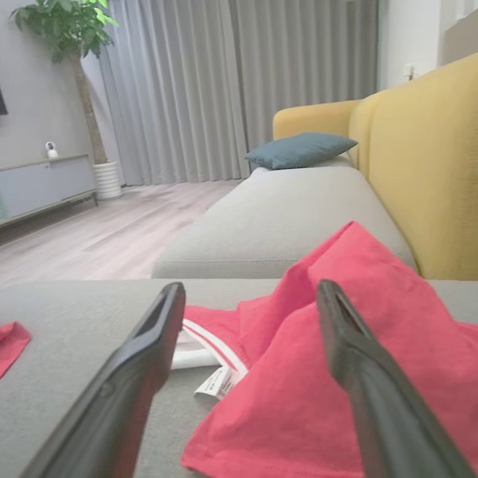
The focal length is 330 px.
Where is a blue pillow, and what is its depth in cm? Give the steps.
Position in the image: (303, 150)
Opposite edges: (254, 163), (348, 138)
Span in pixels = √((348 − 254)² + (163 − 138)²) = 97 px
Physical span ≈ 50.7 cm
Distance from the camera = focal length × physical span ÷ span in pixels = 330 × 50.7 ÷ 97 = 172.5 cm
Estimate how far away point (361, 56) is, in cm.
315.0
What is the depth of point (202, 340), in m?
0.30
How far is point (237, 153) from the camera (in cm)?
375.1
